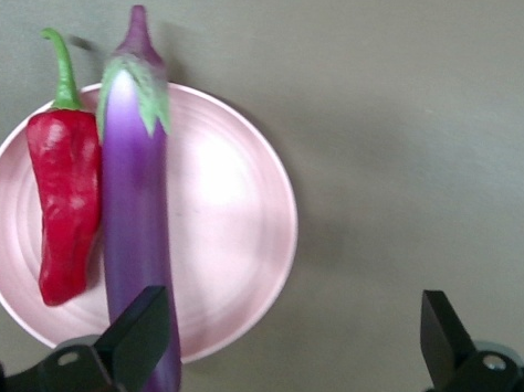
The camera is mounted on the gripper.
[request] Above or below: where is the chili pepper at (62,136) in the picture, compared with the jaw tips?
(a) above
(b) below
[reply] (a)
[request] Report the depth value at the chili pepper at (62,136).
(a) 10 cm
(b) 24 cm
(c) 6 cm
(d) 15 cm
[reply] (b)
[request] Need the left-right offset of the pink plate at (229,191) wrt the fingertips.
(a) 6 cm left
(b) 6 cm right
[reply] (a)
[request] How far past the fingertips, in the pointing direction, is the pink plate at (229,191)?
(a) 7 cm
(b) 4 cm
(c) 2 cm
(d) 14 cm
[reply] (d)
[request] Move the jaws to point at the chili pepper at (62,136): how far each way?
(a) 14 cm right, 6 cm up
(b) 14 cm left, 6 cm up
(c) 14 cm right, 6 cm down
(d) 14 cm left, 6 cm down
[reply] (b)
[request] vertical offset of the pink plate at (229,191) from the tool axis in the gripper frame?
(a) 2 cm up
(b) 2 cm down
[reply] (a)
